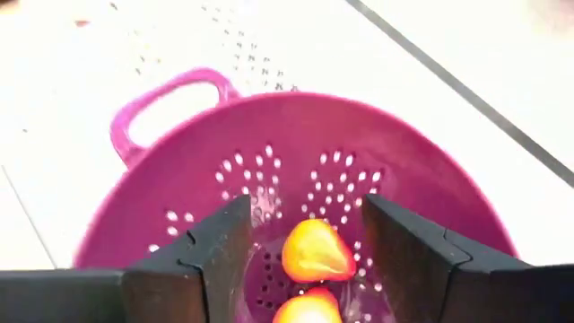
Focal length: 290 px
range to the small orange-yellow round fruit seen at <317, 259> from gripper tips ... 0.045m
